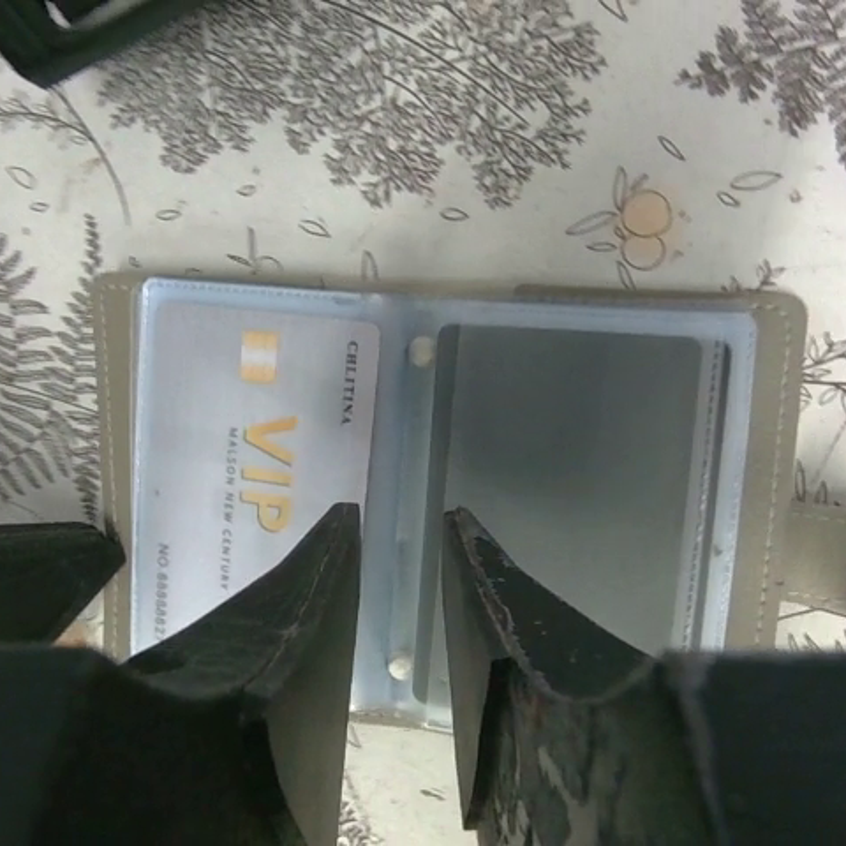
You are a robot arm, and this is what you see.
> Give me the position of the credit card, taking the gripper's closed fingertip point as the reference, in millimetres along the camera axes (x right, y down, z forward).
(-33, -22, 30)
